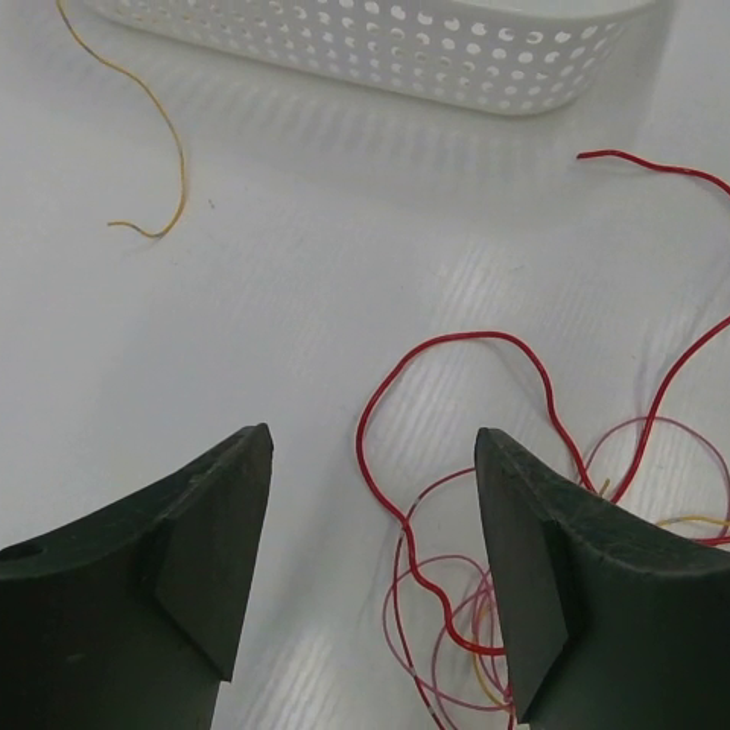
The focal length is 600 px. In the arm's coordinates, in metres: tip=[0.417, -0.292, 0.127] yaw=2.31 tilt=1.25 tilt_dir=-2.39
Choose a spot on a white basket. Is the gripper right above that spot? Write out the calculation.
White basket: pixel (504, 57)
Where the gripper would land: (388, 503)
Offset right in the image ~ 0.053 m
Offset up in the image ~ 0.184 m
Image right, in the arm's axes = (cos(yaw), sin(yaw)) = (cos(2.31), sin(2.31)) = (-0.674, 0.739)
Image up, in the arm's axes = (-sin(yaw), cos(yaw)) = (-0.739, -0.674)
Move = offset right * image right + offset up * image up = 0.053 * (-0.674, 0.739) + 0.184 * (-0.739, -0.674) = (-0.172, -0.085) m
Target = tip + move = (0.417, -0.292) + (-0.172, -0.085) = (0.245, -0.377) m
Distance to move = sqrt((-0.172)**2 + (-0.085)**2) = 0.192 m
Lined up (within 0.02 m)? 0.192 >= 0.02, so no
